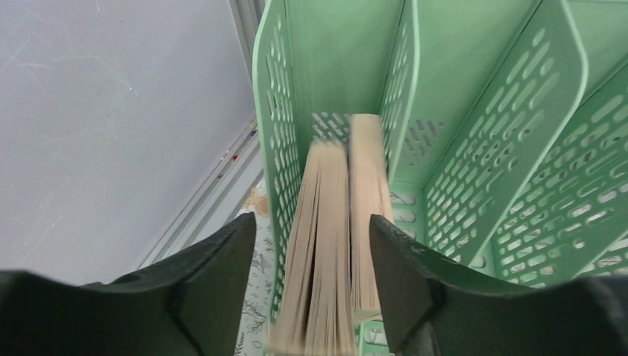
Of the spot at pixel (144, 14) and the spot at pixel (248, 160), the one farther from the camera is the spot at pixel (248, 160).
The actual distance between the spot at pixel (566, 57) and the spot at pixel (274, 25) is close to six inches.
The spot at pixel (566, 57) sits six inches from the camera.
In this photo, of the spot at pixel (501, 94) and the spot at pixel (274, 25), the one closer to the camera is the spot at pixel (274, 25).
